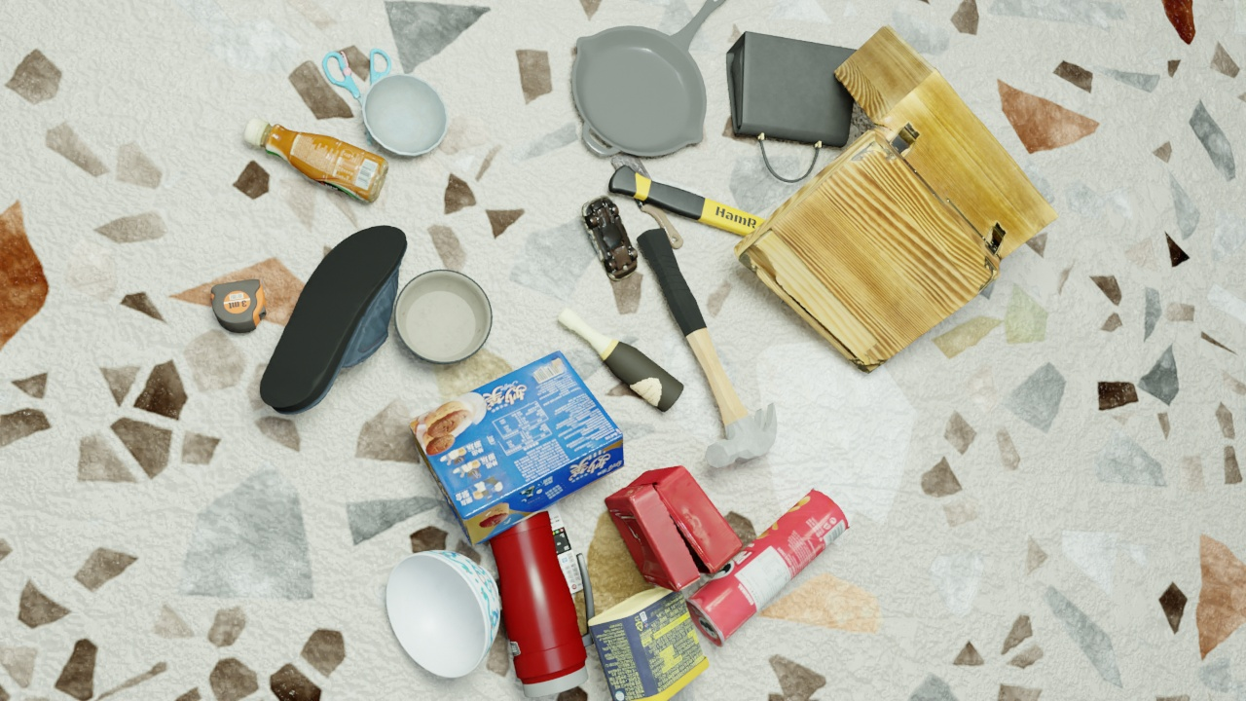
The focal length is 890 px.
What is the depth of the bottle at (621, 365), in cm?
114.6
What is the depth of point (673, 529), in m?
1.02
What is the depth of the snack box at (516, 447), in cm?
104.6
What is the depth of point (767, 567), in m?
1.10
